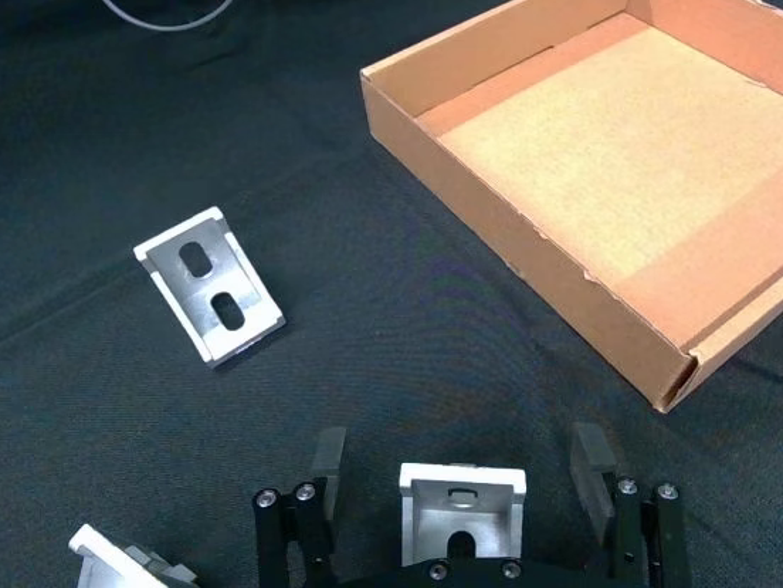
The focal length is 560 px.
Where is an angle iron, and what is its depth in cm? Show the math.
Position in the image: (460, 509)
Edge pixels: (402, 514), (522, 514)
Apparent span = 522 - 402 = 120 px
Physical span ≈ 3.7 cm
Depth = focal length * physical span / apparent span = 560 * 3.7 / 120 = 17.3 cm
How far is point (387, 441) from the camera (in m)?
0.20
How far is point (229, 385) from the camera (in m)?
0.22
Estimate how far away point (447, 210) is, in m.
0.27
